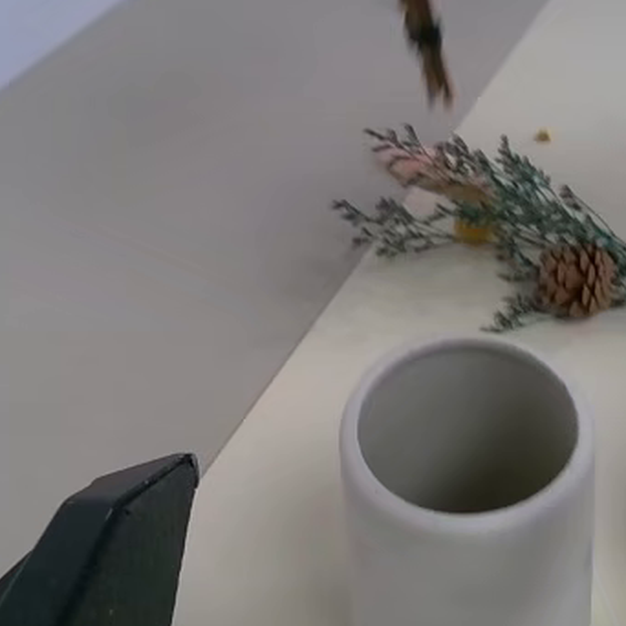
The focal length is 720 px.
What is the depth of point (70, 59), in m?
0.592
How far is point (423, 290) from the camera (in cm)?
37.9
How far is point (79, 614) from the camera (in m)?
0.064
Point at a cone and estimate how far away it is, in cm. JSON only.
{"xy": [577, 273], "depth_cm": 33.8}
